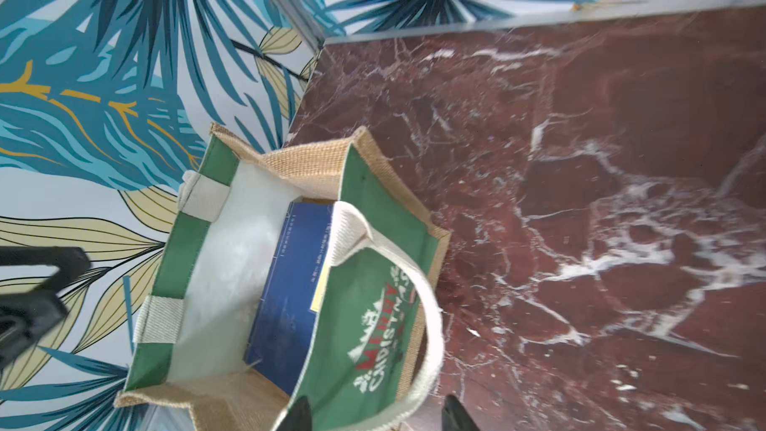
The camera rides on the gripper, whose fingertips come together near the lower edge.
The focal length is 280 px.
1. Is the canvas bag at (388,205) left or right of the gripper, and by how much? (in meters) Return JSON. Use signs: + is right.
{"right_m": 0.011}
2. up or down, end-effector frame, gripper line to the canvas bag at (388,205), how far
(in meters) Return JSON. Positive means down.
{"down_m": -0.006}
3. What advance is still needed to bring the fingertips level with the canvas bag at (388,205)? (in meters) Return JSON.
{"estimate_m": 0.181}
